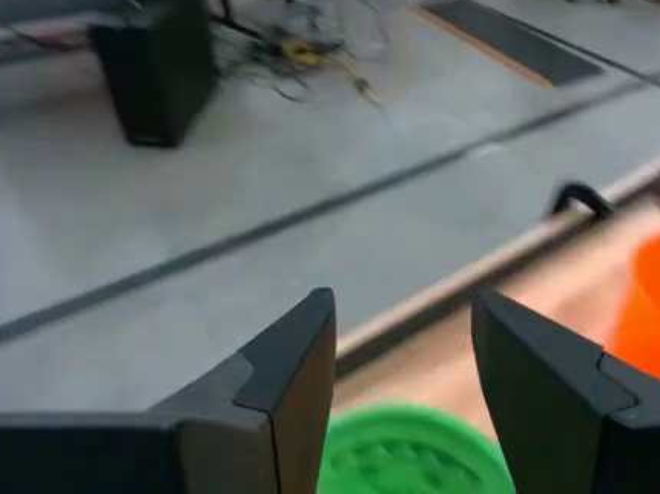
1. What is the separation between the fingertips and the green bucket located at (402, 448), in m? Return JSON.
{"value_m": 0.269}
